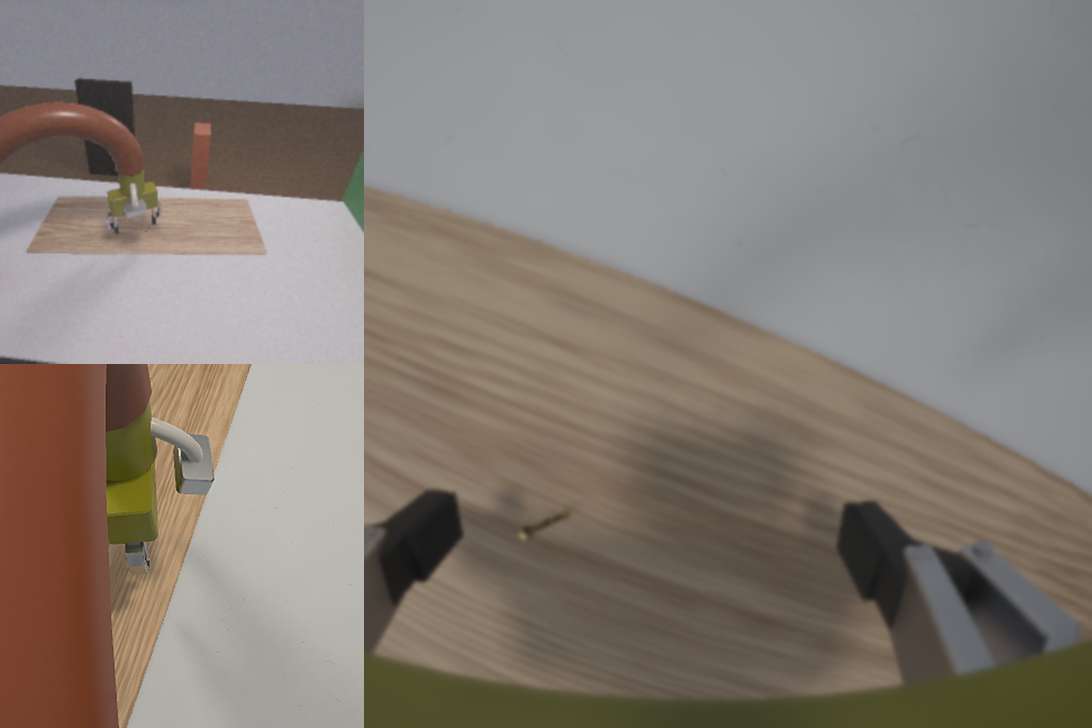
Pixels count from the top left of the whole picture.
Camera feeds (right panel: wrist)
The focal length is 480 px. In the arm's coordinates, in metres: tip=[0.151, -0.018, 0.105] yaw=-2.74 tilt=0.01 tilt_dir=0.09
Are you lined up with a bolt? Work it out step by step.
Bolt: pixel (541, 524)
Where the gripper would land: (657, 457)
Error right in the picture ≈ -0.043 m
Error up in the picture ≈ -0.027 m
Picture right, in the arm's axes = (cos(yaw), sin(yaw)) = (cos(-2.74), sin(-2.74)) = (-0.920, -0.391)
Picture up, in the arm's axes = (-sin(yaw), cos(yaw)) = (0.391, -0.920)
Move = error right × picture right + error up × picture up = -0.043 × (-0.920, -0.391) + (-0.027) × (0.391, -0.920) = (0.029, 0.042) m
Goal = tip + move = (0.151, -0.018) + (0.029, 0.042) = (0.180, 0.024) m
Length of the move = √(0.029² + 0.042²) = 0.051 m
Lined up (within 0.02 m)? 0.051 ≥ 0.02, so no
